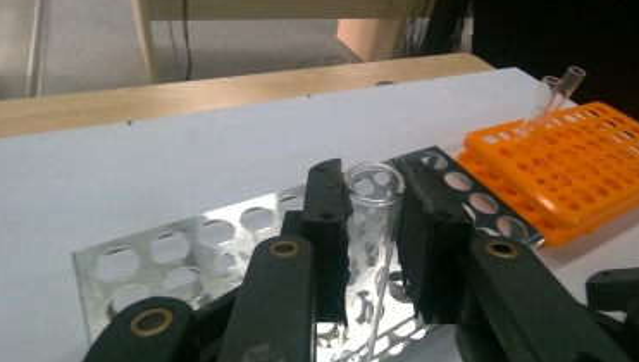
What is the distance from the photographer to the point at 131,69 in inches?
70.39

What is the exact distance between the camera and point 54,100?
1.369ft

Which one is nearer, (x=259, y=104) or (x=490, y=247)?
(x=490, y=247)

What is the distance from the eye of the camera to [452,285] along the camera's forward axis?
8.3 centimetres

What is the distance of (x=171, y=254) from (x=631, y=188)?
0.379 meters

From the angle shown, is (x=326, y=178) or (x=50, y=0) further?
(x=50, y=0)

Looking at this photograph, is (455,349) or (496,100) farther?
(496,100)

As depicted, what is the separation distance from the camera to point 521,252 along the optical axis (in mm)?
73

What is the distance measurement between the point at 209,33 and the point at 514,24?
164.8 centimetres

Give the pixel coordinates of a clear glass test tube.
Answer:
[371,238]

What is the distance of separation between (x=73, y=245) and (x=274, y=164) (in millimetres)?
171

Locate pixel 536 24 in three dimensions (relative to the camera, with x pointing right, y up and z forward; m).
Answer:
(0.691, 0.497, 1.168)

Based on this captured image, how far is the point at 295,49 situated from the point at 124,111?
6.276ft

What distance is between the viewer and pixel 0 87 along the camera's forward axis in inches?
60.53

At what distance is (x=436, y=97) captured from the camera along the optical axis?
50.4 cm

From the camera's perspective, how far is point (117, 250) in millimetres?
182

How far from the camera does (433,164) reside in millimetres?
267

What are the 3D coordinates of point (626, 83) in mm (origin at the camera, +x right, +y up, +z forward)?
(793, 252, 939)
